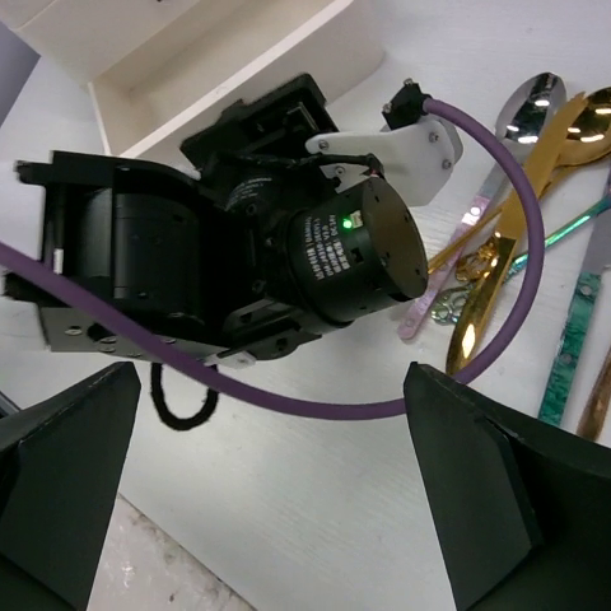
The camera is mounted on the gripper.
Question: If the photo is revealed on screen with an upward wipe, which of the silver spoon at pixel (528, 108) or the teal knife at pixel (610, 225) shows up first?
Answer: the teal knife

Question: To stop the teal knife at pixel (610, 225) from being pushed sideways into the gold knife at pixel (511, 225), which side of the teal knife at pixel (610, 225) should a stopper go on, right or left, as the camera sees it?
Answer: left

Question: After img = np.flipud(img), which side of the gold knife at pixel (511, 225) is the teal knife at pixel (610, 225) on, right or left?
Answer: right

